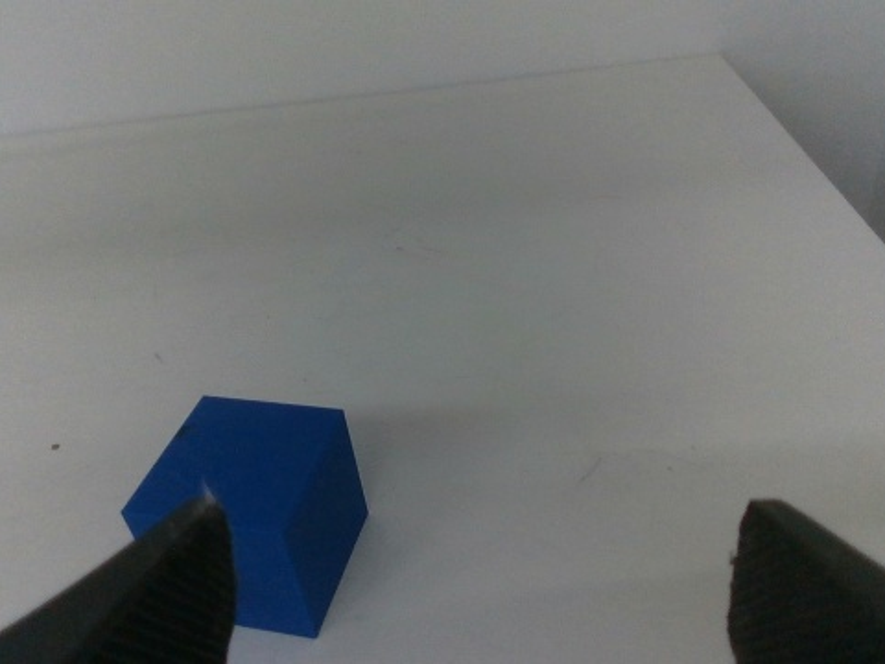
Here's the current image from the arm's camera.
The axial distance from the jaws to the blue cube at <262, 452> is 0.117 m.
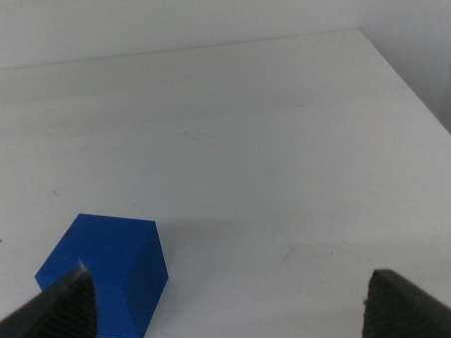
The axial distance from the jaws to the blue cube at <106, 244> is 0.116 m.
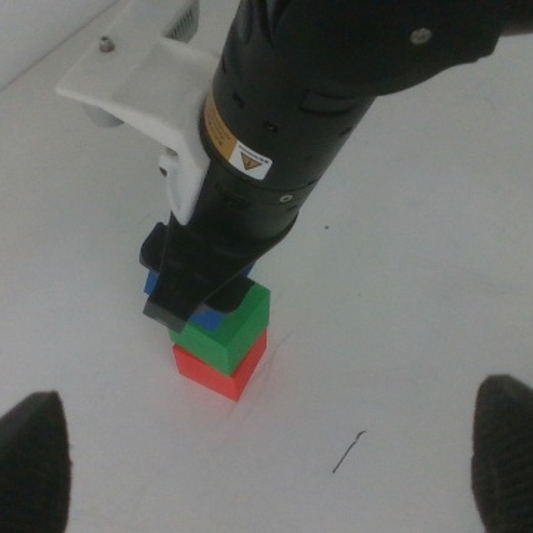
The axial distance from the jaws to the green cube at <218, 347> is 0.277 m.
